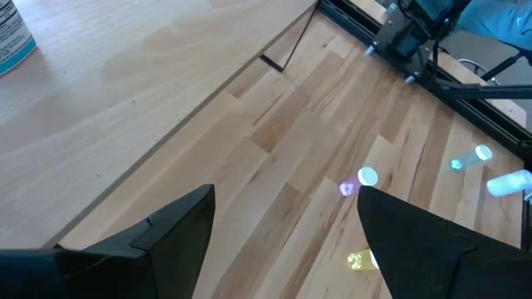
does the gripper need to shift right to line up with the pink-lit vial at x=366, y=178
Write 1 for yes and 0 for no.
1

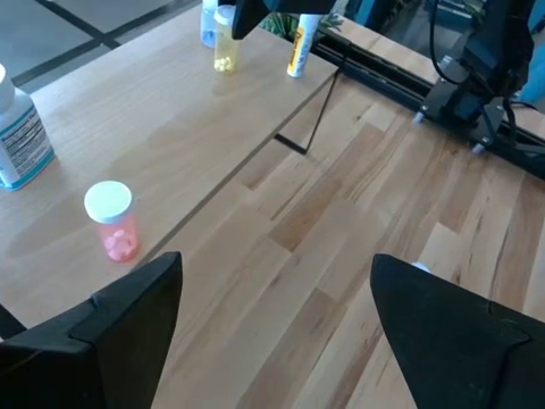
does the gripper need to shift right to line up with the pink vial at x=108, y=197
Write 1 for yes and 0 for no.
0

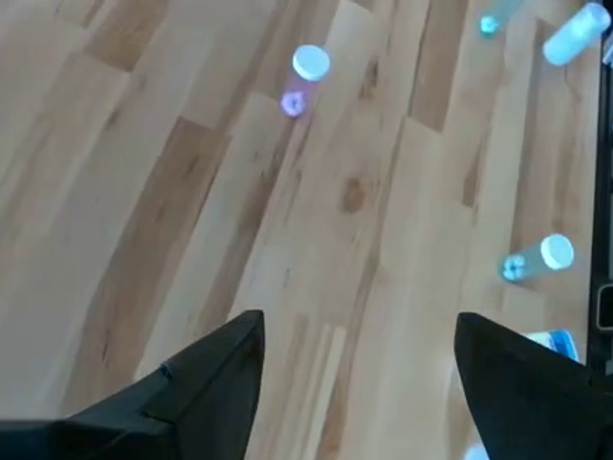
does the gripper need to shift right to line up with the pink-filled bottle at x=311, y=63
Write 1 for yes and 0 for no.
0

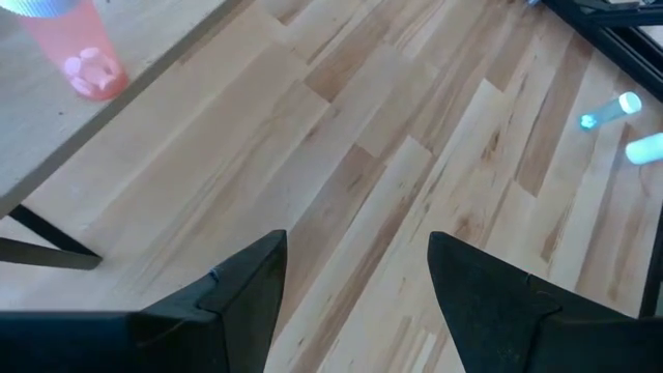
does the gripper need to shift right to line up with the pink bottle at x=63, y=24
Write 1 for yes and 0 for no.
0

